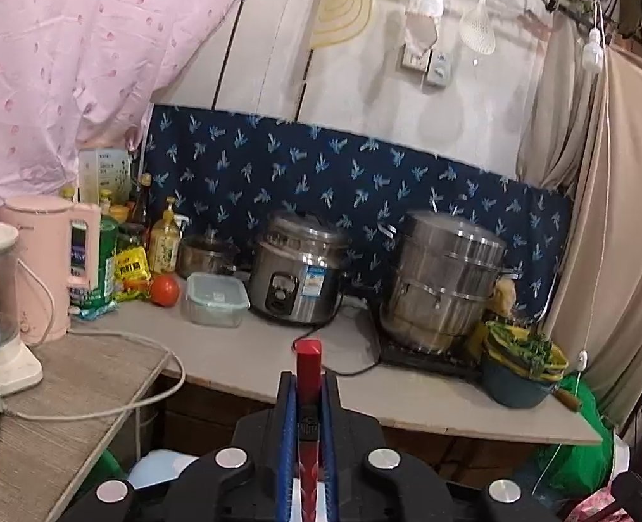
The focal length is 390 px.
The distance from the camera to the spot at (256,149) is 1.150 m.
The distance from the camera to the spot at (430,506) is 0.058 m.
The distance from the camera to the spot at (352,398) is 0.735 m.
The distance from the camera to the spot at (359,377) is 0.826 m.
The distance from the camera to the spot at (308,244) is 0.945 m.
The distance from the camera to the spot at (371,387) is 0.794 m.
